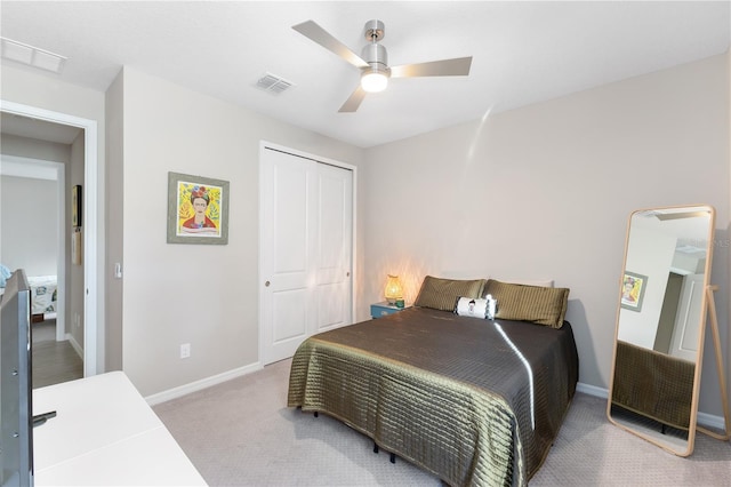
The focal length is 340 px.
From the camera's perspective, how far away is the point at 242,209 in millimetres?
3125

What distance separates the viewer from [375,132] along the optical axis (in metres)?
3.79

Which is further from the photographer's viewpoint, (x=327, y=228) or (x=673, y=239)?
(x=327, y=228)

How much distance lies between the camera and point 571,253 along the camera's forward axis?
9.36 ft

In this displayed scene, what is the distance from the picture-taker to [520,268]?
313 centimetres

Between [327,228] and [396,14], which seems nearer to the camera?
[396,14]

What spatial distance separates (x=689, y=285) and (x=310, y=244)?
3.19m

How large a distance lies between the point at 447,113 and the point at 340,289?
236cm

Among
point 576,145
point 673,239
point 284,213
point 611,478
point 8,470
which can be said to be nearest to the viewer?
point 8,470

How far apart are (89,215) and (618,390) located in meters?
4.25

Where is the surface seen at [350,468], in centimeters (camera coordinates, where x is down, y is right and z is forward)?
(123, -8, 184)

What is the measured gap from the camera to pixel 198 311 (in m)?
2.83

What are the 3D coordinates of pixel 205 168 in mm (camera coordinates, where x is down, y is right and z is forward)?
(-637, -1367, 2855)

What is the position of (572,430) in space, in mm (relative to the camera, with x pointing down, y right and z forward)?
(1233, 1369, 2213)

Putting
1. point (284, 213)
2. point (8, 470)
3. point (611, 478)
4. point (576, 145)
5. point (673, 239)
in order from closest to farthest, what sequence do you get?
point (8, 470), point (611, 478), point (673, 239), point (576, 145), point (284, 213)

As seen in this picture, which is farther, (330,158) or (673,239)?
(330,158)

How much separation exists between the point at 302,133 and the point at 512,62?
7.07ft

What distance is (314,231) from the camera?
3.87 metres

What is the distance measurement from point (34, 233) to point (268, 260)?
5.15 m

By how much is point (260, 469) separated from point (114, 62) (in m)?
2.81

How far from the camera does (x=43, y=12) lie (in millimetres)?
1845

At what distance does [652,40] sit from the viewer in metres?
2.10

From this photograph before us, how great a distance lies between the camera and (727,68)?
7.23ft
